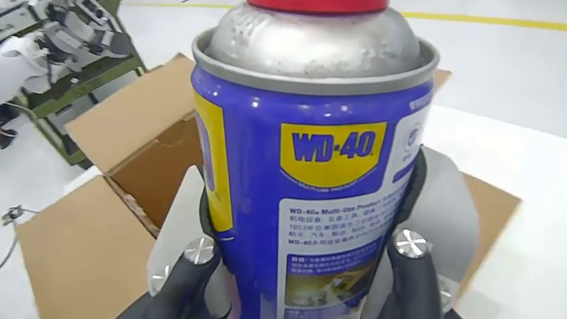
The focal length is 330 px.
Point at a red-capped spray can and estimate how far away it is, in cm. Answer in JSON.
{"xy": [316, 108], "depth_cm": 6.5}
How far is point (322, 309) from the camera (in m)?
0.098
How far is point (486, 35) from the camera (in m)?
1.942
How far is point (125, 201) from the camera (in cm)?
38.3
